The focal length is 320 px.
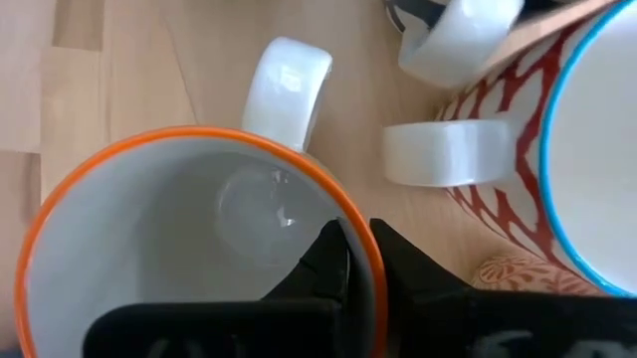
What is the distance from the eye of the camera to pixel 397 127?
0.317 ft

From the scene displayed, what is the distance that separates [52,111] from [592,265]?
28.6 cm

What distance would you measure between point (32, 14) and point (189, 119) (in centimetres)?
11.5

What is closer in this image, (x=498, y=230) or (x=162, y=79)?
(x=498, y=230)

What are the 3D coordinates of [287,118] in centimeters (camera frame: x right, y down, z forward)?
(-1.0, -1.7, 9.1)

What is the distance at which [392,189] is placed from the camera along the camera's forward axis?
18.4 centimetres

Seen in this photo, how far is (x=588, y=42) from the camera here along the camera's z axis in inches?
2.95

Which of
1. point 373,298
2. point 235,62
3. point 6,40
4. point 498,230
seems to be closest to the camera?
point 373,298

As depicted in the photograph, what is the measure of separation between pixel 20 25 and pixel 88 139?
8.0cm

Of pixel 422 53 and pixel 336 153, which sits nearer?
pixel 422 53

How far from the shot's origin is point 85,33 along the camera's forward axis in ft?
0.68

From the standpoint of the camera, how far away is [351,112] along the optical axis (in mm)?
177

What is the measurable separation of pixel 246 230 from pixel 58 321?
0.10 metres

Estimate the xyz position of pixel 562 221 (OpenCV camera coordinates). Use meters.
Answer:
(0.060, 0.010, 0.081)

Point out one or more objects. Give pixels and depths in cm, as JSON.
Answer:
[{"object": "white handle", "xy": [290, 84], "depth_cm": 9.2}]

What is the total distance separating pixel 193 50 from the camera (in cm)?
16.9

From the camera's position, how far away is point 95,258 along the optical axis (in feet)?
0.28

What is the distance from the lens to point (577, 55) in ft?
0.25
